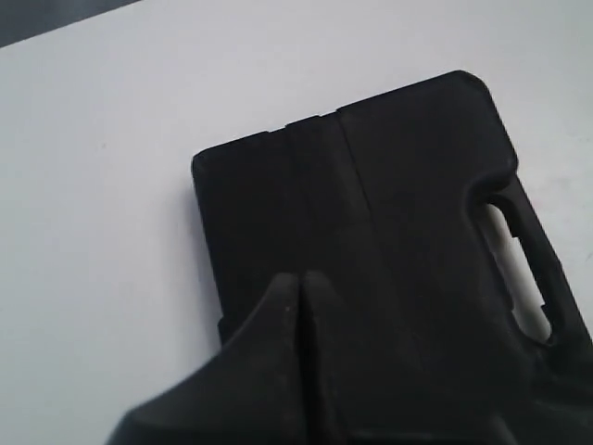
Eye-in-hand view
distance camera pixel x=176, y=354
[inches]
approx. 13.5 inches
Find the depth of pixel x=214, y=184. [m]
approx. 0.312 metres
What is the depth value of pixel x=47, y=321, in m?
approx. 0.366 metres
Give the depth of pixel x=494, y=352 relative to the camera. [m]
approx. 0.262 metres
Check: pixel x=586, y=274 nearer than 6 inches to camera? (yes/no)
no
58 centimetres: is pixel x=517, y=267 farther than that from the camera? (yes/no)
no
